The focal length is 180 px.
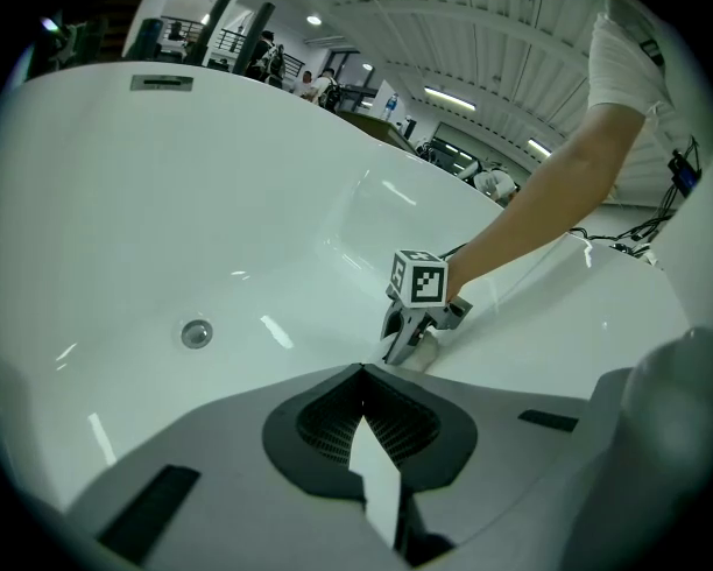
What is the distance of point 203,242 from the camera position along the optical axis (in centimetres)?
31.4

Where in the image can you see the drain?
(195,332)

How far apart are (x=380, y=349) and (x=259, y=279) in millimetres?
369

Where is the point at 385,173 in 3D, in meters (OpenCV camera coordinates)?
(0.105, -0.420, 0.582)

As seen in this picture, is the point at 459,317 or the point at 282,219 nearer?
the point at 459,317

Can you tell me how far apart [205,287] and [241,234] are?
157 millimetres

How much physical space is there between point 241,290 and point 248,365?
0.643 feet

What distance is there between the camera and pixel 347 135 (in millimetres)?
477

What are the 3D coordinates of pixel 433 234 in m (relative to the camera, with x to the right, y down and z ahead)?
(0.266, -0.173, 0.559)

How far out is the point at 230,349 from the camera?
0.305 meters

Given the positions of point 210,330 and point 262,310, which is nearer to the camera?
point 210,330

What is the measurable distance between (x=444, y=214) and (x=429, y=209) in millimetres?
56

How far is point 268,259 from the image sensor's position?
0.490 meters

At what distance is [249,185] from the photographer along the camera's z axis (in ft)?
1.109

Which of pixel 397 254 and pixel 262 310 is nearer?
pixel 397 254

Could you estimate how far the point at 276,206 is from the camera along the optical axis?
1.406 ft

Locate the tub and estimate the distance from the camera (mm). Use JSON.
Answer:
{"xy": [266, 169], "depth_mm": 346}

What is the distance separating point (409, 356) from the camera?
11.46 inches

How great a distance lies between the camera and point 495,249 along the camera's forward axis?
0.727ft
